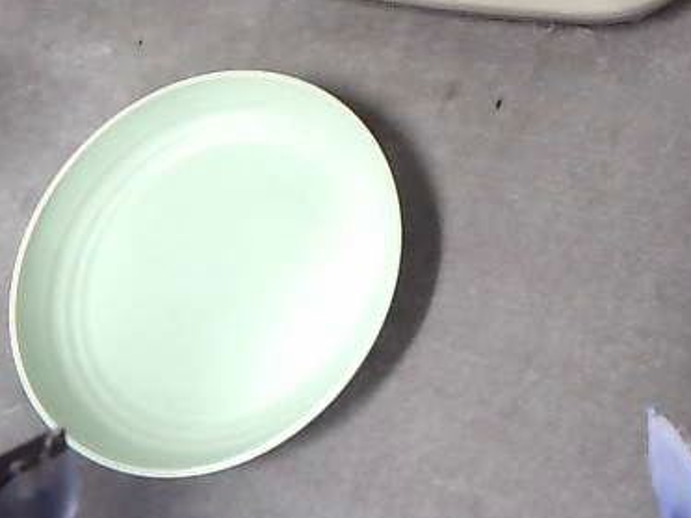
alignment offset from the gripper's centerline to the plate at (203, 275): 0.078 metres to the left, 0.064 metres down
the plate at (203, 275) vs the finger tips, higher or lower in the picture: higher
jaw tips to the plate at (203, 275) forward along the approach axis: 0.257 metres
